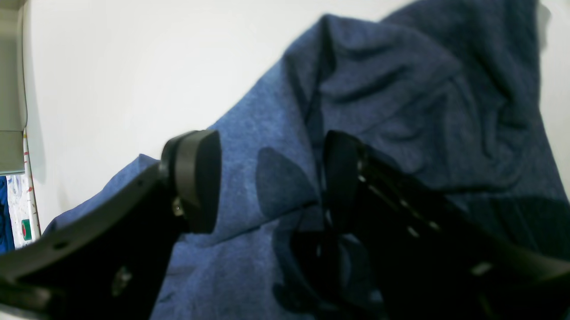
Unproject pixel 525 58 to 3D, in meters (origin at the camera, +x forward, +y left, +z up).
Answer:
(0.095, -0.096, 0.040)

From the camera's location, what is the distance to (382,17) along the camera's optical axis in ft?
0.425

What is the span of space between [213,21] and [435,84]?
0.176m

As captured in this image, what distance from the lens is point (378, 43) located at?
106mm

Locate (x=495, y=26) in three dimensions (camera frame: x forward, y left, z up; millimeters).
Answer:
(94, -83, 52)

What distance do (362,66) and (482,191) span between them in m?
0.071

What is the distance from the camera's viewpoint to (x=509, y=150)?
0.093 metres

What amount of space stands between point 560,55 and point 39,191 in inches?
27.38

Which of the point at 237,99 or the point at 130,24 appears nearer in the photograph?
the point at 237,99

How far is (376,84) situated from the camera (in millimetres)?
109

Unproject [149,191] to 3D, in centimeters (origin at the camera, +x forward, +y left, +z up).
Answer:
(7.2, 3.9, -0.9)

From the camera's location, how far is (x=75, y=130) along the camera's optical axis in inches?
14.09

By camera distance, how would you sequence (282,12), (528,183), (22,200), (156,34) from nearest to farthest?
(528,183) < (282,12) < (156,34) < (22,200)

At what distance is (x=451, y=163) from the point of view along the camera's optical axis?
10.0 cm

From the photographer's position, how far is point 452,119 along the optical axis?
10.0cm

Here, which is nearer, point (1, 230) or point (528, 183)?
point (528, 183)

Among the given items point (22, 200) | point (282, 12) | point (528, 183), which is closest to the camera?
point (528, 183)

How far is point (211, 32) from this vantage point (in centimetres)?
20.1

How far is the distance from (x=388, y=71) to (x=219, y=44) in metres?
0.143

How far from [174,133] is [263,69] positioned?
0.366 ft

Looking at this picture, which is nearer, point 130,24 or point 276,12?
point 276,12

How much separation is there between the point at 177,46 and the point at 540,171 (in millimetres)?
263

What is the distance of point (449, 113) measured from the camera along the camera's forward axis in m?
0.100
